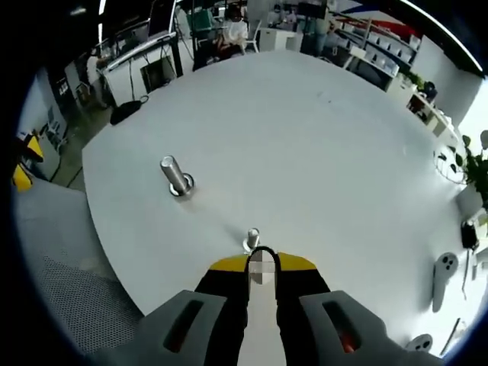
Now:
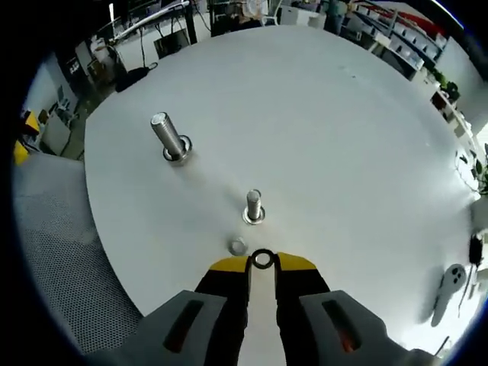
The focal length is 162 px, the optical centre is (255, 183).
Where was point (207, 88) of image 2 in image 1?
[200, 126]
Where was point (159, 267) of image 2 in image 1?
[173, 289]
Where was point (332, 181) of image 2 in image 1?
[315, 205]
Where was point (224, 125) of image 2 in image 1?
[219, 162]
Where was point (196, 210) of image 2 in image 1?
[203, 239]
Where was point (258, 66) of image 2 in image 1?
[245, 101]
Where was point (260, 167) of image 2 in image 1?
[254, 199]
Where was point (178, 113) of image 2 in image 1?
[175, 147]
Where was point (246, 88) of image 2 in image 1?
[236, 125]
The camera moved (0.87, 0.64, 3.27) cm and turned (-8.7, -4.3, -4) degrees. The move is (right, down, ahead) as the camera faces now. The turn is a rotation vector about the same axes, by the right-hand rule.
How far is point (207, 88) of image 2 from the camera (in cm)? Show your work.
In image 1: (200, 126)
Lens distortion: too large to triangulate
Estimated depth ~ 23.5 cm
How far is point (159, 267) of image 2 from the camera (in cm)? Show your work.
In image 1: (173, 289)
Lens distortion: too large to triangulate
Estimated depth ~ 13.0 cm
